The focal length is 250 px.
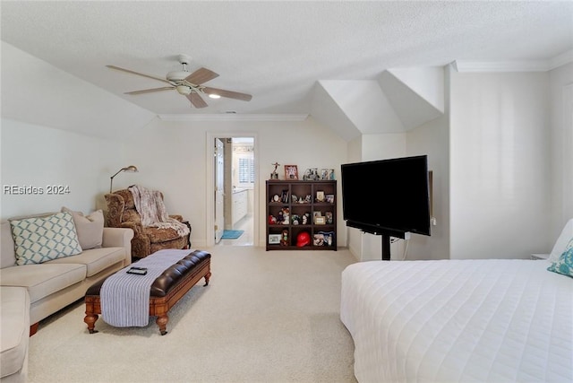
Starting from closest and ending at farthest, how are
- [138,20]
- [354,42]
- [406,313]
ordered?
1. [406,313]
2. [138,20]
3. [354,42]

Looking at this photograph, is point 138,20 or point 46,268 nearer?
point 138,20

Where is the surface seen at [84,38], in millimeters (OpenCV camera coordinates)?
(-1692, -1283, 2113)

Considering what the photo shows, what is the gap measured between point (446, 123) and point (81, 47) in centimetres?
362

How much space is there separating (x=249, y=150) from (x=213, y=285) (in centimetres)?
625

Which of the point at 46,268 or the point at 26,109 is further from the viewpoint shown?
the point at 26,109

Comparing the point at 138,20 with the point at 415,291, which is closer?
the point at 415,291

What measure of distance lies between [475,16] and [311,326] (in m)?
2.74

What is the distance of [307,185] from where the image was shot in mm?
4746

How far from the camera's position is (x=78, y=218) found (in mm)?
2988

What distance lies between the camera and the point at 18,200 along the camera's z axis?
116 inches

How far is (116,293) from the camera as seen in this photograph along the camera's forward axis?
2.01m

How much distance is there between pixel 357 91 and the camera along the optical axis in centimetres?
326

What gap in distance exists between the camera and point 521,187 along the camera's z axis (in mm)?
2594

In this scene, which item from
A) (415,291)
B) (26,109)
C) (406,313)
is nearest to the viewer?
(406,313)

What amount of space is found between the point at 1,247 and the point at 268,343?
2.59 m

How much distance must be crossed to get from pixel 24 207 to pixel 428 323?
425 cm

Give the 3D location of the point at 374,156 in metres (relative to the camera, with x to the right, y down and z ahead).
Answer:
(1.31, -0.52, 3.76)

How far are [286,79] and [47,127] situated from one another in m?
3.21

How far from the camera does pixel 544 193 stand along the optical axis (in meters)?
2.57

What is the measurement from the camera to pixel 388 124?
3.56 metres

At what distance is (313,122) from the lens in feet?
15.6

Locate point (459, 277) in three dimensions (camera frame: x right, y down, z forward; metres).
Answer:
(1.19, 0.59, 1.73)
